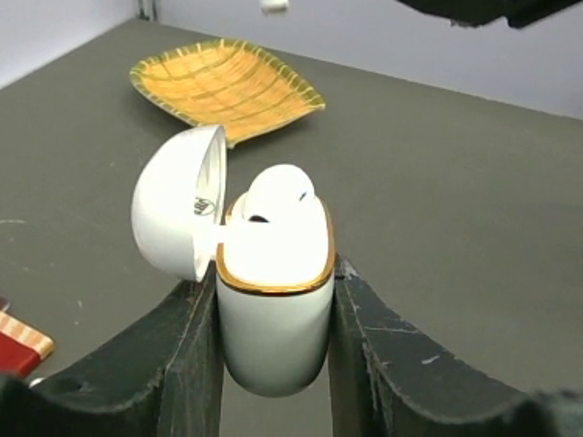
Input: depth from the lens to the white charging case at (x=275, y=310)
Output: 10.6 centimeters
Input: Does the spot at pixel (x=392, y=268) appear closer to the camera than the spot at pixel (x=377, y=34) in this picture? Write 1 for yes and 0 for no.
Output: 1
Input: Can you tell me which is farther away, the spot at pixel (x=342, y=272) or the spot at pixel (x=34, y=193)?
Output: the spot at pixel (x=34, y=193)
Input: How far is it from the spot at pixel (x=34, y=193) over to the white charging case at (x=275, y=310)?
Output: 52.2 centimeters
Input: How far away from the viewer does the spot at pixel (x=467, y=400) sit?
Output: 4.0 centimeters
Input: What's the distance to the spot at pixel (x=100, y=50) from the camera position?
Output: 81.4 centimeters
